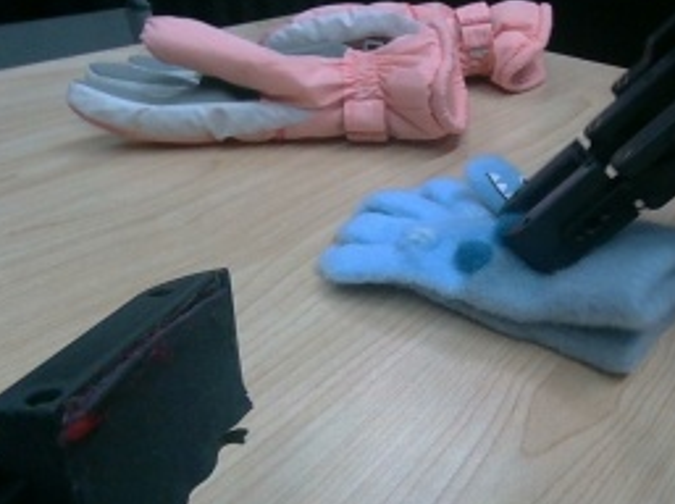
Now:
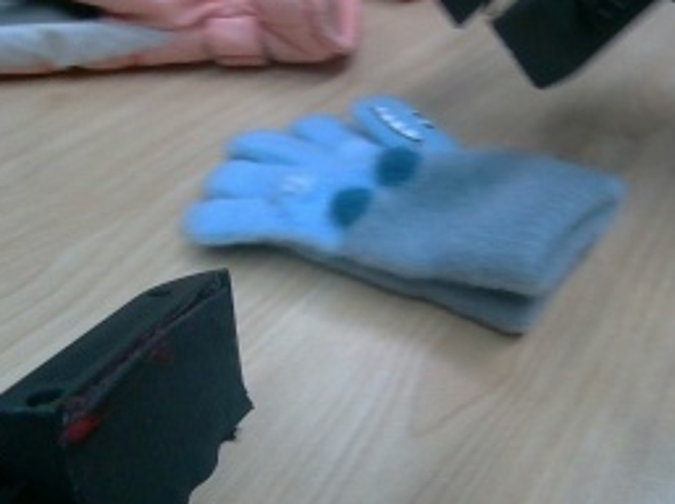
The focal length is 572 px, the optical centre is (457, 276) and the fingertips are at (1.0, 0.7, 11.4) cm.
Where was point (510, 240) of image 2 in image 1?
[615, 279]
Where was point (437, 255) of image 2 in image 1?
[548, 298]
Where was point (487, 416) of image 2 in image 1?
[594, 444]
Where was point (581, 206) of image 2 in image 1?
out of view
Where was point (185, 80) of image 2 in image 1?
[317, 152]
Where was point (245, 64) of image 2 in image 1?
[371, 140]
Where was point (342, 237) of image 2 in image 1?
[462, 282]
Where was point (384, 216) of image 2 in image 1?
[501, 266]
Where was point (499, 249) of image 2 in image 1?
[604, 288]
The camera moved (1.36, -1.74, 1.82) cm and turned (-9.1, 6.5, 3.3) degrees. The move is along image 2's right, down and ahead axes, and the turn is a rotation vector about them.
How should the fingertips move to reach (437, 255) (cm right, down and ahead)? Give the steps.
Same point in image 1: (548, 298)
Lens distortion: small
With the camera's turn undone = (548, 298) rotated by (9.1, -6.5, -3.3) degrees = (481, 204)
Parallax in y = 204 - 255 = -51 px
Pixels from centre = 204 - 276 = -72 px
Depth = (focal length * move down - pixels from centre * move ahead) / parallax = (572 * (-1.74) - (-72) * 1.82) / (-51) = (-995.28 - (-131.04)) / (-51) = -864.24 / (-51) = 16.9 cm
Right of the camera = (x - centre x) * depth / focal length = (437 - 457) * 16.9 / 572 = -0.6 cm
Down from the camera = (y - centre y) * depth / focal length = (255 - 276) * 16.9 / 572 = -0.6 cm
Offset = (right, down, depth) - fingertips = (-0.6, -0.6, 16.9) - (1.0, 0.7, 11.4) = (-1.6, -1.3, 5.5) cm
Between the fingers? no
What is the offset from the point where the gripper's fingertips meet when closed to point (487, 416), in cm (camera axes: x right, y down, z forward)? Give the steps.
Same point in image 1: (594, 444)
Lens distortion: small
With the camera's turn undone = (594, 444) rotated by (9.1, -6.5, -3.3) degrees = (530, 341)
Parallax in y = 341 - 416 = -75 px
Pixels from centre = 341 - 276 = 65 px
Depth = (focal length * move down - pixels from centre * move ahead) / parallax = (572 * (-1.74) - 65 * 1.82) / (-75) = (-995.28 - 118.3) / (-75) = -1113.58 / (-75) = 14.8 cm
Right of the camera = (x - centre x) * depth / focal length = (487 - 457) * 14.8 / 572 = 0.8 cm
Down from the camera = (y - centre y) * depth / focal length = (416 - 276) * 14.8 / 572 = 3.6 cm
Offset = (right, down, depth) - fingertips = (0.8, 3.6, 14.8) - (1.0, 0.7, 11.4) = (-0.2, 2.9, 3.4) cm
Between the fingers? no
